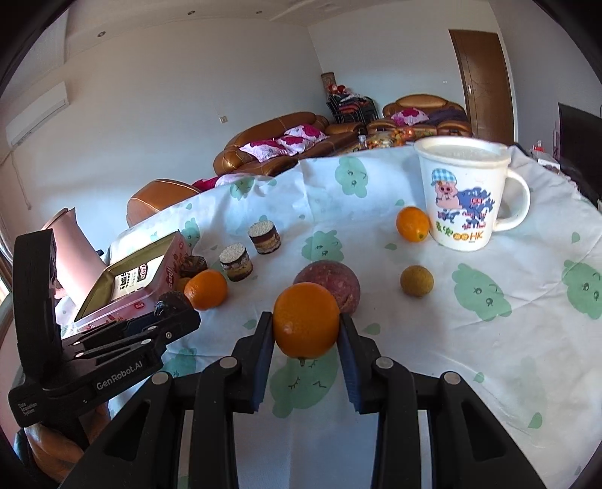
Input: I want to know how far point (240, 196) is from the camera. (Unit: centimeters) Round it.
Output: Measured from the camera, point (240, 196) is 33 cm away.
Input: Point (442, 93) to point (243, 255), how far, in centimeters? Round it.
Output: A straight line from point (442, 93) to point (243, 255) would be 428 cm long.
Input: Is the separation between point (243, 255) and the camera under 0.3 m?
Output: yes
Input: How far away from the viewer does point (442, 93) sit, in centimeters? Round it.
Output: The depth of point (442, 93) is 255 cm.
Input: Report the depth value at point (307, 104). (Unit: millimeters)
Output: In camera coordinates, point (307, 104) has a depth of 3354 mm.
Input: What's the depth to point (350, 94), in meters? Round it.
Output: Measured from the camera, point (350, 94) is 3.25 m away.
